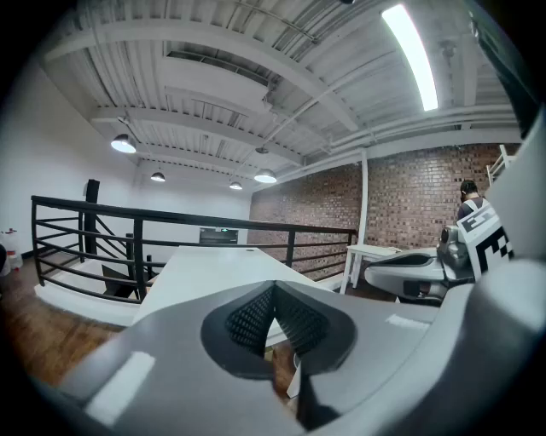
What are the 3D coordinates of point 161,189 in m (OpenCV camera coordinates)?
(-4.931, -1.232, 4.649)

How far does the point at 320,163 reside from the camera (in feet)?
10.110

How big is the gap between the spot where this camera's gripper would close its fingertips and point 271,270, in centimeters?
55.8

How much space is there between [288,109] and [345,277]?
2929 millimetres

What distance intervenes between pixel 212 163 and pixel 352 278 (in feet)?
17.463

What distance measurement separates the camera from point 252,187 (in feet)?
22.261

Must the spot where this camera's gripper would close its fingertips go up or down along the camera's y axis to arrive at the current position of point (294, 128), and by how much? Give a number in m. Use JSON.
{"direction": "up", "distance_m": 1.766}

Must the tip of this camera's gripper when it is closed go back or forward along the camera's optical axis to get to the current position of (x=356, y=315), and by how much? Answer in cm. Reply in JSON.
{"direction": "back", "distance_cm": 6.2}

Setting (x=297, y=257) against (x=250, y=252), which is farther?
(x=297, y=257)

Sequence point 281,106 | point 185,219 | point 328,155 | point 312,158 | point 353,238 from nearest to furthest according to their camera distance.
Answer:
point 185,219
point 281,106
point 353,238
point 328,155
point 312,158

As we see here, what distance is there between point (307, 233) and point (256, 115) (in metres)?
3.026

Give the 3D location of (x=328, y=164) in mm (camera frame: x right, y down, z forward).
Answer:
(1440, -1332, 2987)

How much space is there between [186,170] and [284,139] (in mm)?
4863

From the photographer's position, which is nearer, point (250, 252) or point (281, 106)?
point (250, 252)

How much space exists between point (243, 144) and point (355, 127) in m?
2.444

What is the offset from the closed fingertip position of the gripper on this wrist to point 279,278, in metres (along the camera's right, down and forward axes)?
(0.023, 0.218, 0.420)

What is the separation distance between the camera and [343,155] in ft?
8.221

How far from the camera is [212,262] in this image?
62.0cm

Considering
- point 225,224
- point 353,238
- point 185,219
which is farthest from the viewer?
point 353,238

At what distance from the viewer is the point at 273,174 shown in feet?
9.222

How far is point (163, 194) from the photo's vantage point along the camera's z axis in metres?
4.700

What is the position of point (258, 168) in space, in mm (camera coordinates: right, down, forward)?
(-586, -2033, 5132)

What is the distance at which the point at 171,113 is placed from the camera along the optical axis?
1888 mm

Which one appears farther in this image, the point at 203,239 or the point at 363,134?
the point at 203,239

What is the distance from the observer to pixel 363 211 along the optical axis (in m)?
2.066

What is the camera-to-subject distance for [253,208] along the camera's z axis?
6.440 m

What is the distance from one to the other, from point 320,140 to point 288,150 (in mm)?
1016
